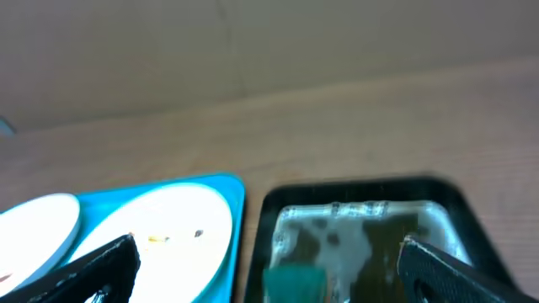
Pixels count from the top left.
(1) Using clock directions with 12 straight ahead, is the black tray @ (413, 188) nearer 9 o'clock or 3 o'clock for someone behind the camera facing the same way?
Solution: 3 o'clock.
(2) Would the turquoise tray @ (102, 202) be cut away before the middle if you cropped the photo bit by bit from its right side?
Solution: No.
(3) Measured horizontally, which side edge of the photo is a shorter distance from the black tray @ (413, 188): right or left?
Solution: Right.
